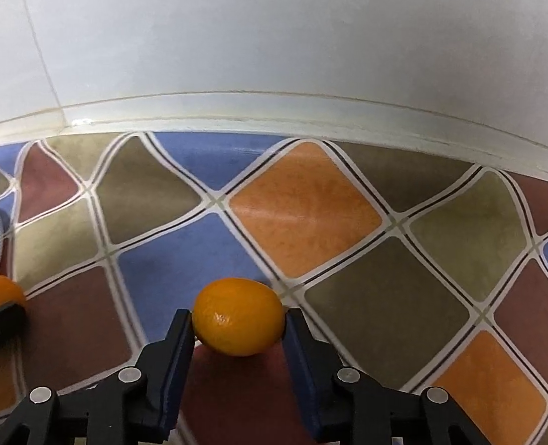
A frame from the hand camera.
Would pixel (209, 389) be more than 0.22 m from the camera in this shot?
Answer:
No.
How long would a straight line from pixel (473, 92) to pixel (258, 173) be (m)?
Answer:
Approx. 0.143 m.
Taking 0.3 m as the threshold, is pixel (473, 92) beyond it from the camera?
Answer:
No.
Of the two, pixel (446, 407) and pixel (258, 173), which one is farther back?
Answer:
Pixel (258, 173).
If I'm looking through this camera, how far away is pixel (252, 207) (m)?
Answer:
Approx. 0.183 m.
how far pixel (31, 172) from pixel (252, 207)
In m, please.
Answer:
Approx. 0.204 m.
Depth estimate for pixel (74, 295), please. In m, please.
Answer:
Approx. 0.146 m.
